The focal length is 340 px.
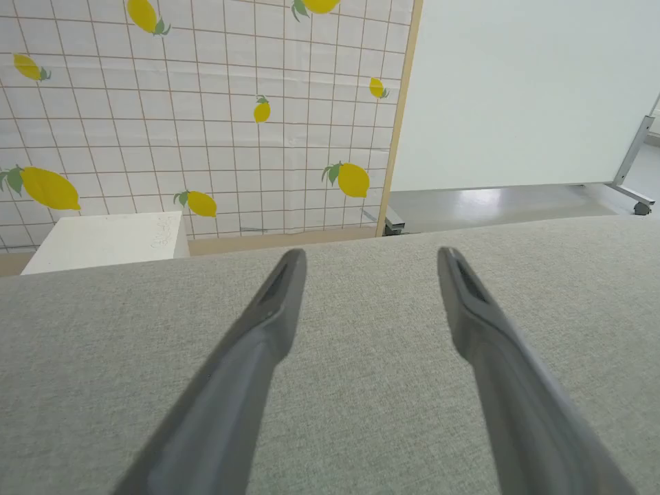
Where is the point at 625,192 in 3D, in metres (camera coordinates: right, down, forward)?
(1.204, -0.222, 1.236)

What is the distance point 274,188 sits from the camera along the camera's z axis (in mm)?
755

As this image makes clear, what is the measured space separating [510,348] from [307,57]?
675 millimetres

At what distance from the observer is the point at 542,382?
0.060 metres

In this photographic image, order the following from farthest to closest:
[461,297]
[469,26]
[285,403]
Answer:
[469,26], [285,403], [461,297]

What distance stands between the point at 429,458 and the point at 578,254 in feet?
0.884

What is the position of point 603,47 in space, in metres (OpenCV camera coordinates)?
(0.866, -0.636, 0.938)

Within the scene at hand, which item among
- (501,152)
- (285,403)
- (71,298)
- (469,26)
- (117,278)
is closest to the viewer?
(285,403)

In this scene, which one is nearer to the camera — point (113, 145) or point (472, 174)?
point (113, 145)

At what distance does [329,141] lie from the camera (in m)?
0.723

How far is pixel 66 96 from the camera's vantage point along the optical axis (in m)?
0.567

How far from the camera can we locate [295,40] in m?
0.597

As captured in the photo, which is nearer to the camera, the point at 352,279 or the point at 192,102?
the point at 352,279

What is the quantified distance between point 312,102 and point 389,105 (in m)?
0.171

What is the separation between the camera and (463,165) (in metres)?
1.061

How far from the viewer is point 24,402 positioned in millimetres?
157

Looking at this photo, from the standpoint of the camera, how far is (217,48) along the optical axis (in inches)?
22.79

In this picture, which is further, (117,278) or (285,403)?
(117,278)

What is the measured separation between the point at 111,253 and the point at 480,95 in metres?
0.998

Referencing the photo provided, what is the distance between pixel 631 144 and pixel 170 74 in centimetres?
161.0

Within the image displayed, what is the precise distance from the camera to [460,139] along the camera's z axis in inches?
39.45

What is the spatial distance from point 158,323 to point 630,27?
147.3 centimetres

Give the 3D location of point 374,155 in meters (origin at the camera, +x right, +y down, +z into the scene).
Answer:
(0.104, -0.216, 0.769)
